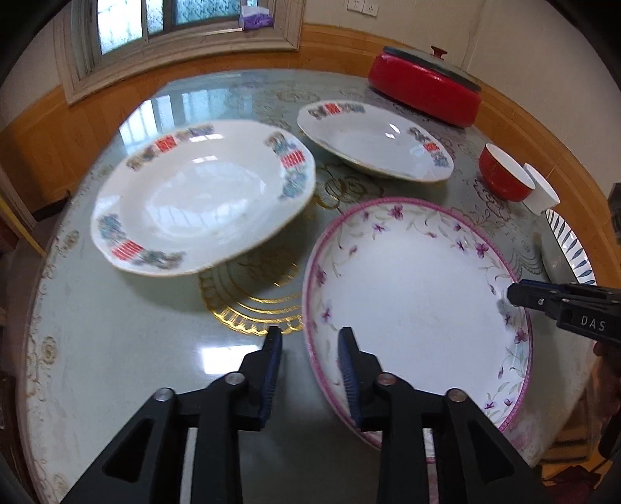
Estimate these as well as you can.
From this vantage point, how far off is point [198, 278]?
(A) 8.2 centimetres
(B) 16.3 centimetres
(B)

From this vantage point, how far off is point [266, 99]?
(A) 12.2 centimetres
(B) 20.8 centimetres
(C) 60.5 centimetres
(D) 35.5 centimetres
(D)

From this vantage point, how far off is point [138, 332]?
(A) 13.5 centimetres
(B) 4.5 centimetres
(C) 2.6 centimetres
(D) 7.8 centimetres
(A)

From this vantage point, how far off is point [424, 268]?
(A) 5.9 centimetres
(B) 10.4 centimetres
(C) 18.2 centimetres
(C)

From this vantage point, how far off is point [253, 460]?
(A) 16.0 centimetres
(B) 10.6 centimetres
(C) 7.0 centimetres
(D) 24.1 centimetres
(B)

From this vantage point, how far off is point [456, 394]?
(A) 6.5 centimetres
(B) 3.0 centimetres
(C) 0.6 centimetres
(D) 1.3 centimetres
(A)

